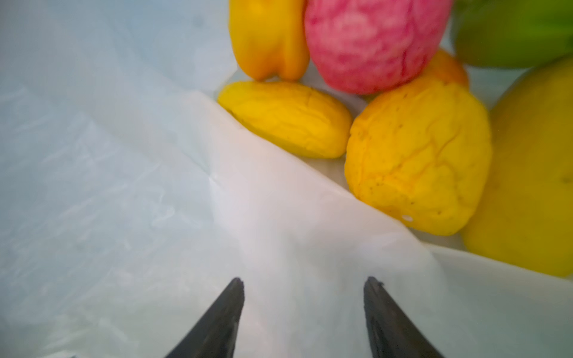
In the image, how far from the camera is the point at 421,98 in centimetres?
9.1

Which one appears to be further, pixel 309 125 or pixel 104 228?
pixel 104 228

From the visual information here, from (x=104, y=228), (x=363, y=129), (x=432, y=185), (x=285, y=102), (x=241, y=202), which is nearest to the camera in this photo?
(x=432, y=185)

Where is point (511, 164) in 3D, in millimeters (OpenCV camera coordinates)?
(89, -4, 85)

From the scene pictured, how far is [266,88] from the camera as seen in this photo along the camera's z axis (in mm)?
134

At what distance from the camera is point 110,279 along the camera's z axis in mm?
179

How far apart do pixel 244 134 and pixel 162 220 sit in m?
0.113

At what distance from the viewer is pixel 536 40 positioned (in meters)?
0.079

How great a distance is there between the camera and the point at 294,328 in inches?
5.23

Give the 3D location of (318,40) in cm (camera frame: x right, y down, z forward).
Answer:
(0.7, -5.9, 9.5)

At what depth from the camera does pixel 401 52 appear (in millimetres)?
81

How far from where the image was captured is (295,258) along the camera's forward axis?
5.74 inches

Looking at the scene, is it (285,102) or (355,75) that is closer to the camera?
(355,75)

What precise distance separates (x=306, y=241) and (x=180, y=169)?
0.143 meters

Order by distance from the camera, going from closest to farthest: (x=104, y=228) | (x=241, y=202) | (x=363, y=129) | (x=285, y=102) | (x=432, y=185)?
1. (x=432, y=185)
2. (x=363, y=129)
3. (x=285, y=102)
4. (x=241, y=202)
5. (x=104, y=228)

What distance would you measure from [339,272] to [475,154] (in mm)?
95

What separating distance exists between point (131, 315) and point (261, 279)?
11.8 cm

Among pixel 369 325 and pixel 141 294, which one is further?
pixel 141 294

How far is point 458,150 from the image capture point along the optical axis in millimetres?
81

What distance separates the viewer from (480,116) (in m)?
0.084

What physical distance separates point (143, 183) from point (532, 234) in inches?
11.08

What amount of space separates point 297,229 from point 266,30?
120 millimetres

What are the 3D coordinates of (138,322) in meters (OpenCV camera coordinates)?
(-0.133, 0.112, 0.161)
